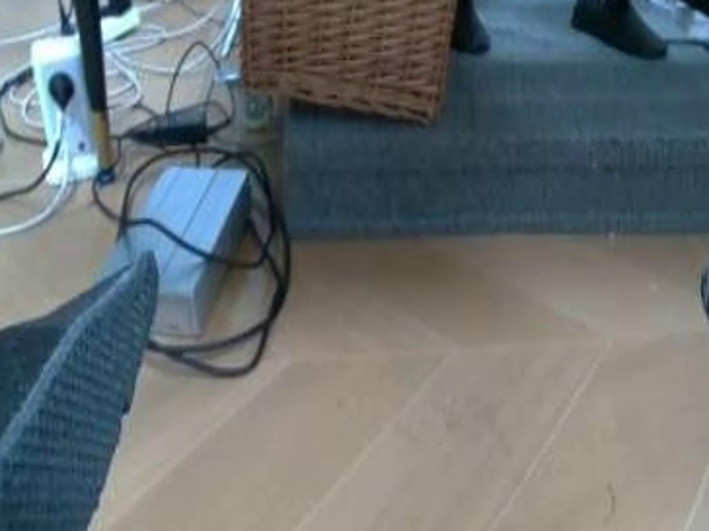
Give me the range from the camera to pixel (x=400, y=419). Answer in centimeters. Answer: 69.4
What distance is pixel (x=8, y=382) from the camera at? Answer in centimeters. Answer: 8.2
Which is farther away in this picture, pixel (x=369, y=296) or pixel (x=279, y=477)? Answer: pixel (x=369, y=296)
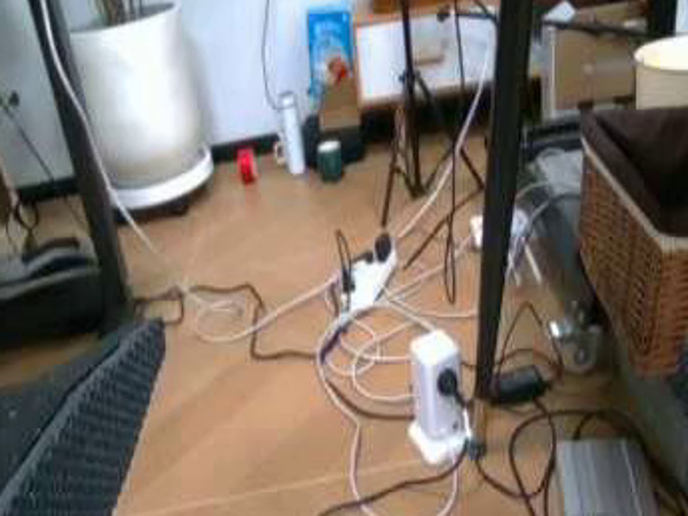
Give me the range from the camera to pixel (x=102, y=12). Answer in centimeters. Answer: 221.2
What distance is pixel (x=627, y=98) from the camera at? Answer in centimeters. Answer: 207.8
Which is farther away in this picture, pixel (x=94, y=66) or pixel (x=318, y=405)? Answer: pixel (x=94, y=66)
